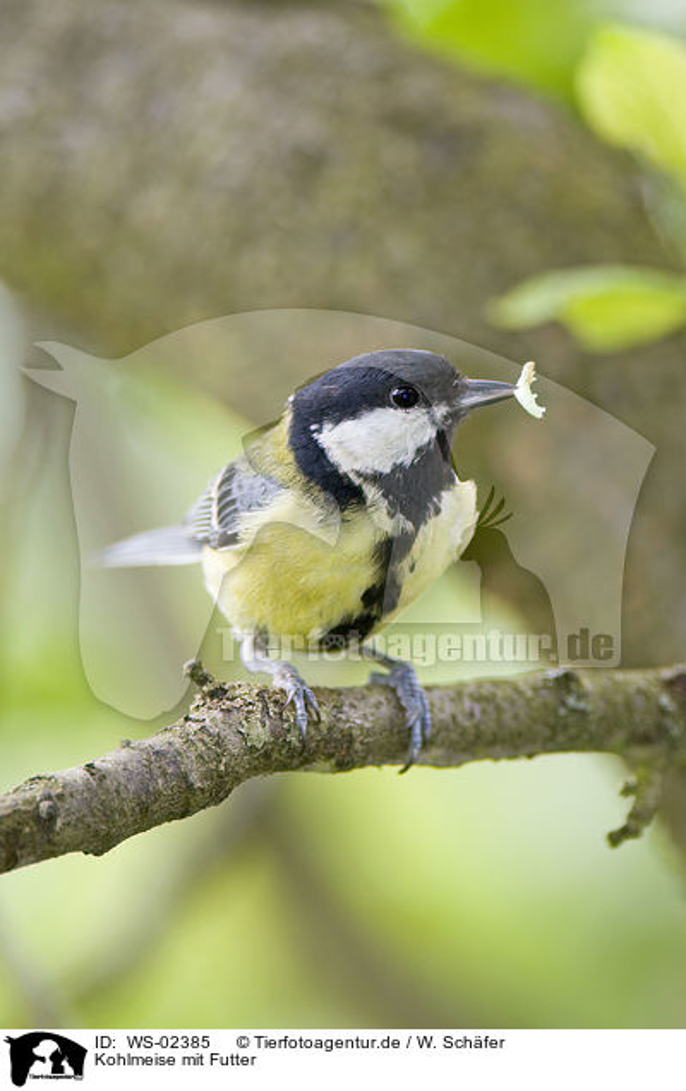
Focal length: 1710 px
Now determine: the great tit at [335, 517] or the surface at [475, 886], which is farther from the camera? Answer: The surface at [475, 886]
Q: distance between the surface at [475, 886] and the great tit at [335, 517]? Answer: 5.3 in
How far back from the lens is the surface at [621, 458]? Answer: 13.7 in
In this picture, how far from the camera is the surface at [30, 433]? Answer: 14.9 in
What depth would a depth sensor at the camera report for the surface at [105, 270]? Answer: 15.0 in
